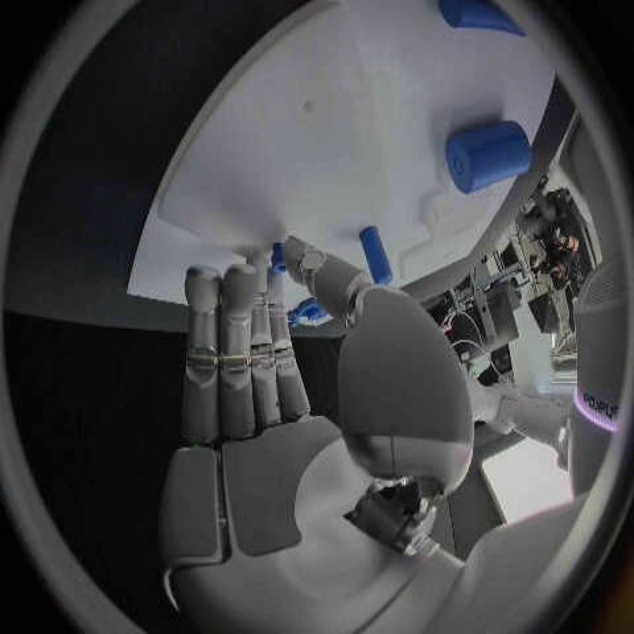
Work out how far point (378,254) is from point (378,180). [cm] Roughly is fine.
5cm
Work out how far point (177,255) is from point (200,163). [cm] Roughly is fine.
7cm
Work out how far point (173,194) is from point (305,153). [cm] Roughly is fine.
7cm
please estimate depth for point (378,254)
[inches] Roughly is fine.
5in
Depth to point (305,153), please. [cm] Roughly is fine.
8cm
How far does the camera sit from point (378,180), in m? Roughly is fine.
0.10m
